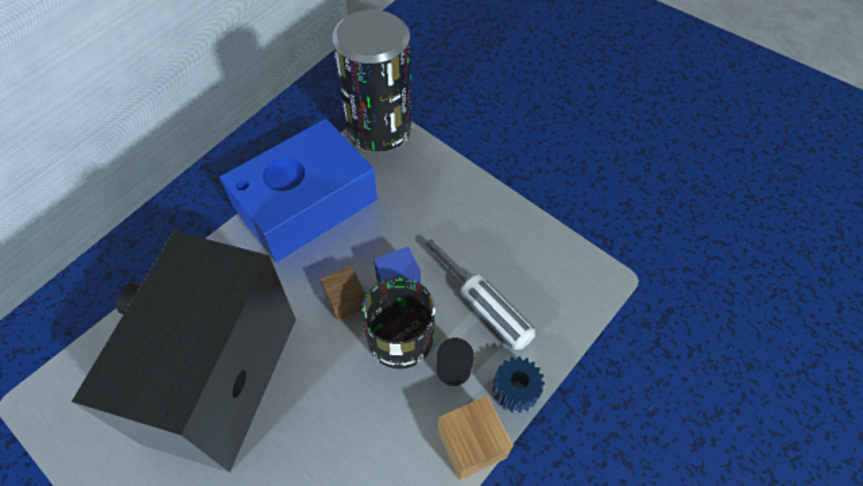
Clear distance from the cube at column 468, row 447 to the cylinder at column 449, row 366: 1 inch
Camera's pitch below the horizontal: 58°
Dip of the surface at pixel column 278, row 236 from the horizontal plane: 90°
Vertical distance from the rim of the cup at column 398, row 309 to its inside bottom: 2 inches
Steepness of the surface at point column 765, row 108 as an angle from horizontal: 0°
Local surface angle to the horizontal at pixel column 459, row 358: 0°
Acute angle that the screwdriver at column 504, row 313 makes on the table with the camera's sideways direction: 50°
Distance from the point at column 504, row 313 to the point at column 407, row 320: 3 inches
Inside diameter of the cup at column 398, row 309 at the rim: 2 inches
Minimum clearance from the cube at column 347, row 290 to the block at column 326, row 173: 2 inches
